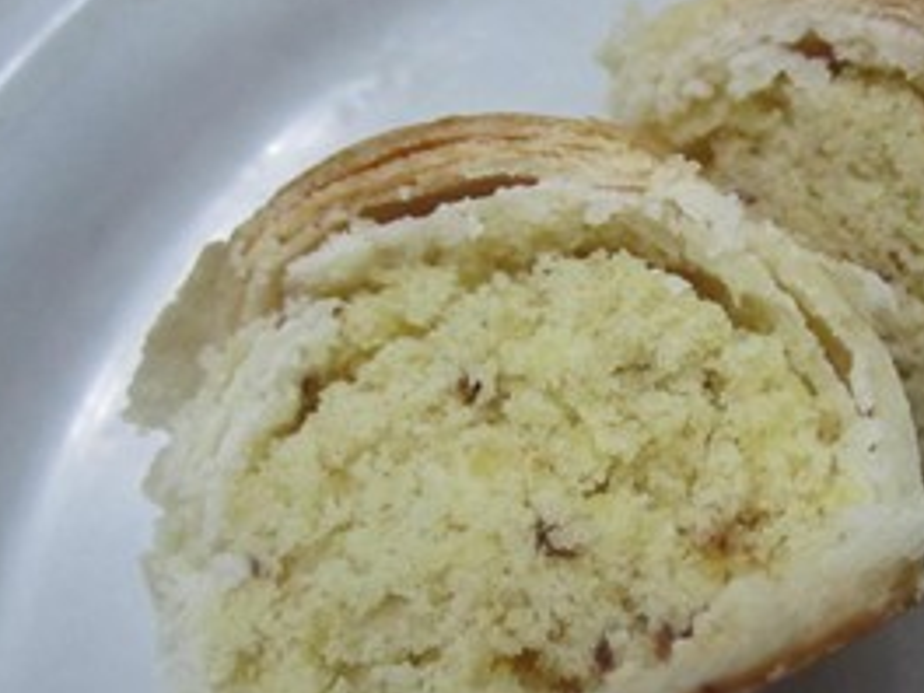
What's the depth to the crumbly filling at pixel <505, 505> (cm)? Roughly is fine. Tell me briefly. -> 16cm, roughly.
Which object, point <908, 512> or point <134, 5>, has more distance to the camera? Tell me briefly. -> Point <134, 5>, by depth.
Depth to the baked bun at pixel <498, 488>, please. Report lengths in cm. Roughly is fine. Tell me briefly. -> The depth is 16cm.
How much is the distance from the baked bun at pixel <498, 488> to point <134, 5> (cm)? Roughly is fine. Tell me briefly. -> Close to 6cm.
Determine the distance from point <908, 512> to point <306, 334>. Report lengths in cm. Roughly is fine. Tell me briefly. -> They're about 4cm apart.
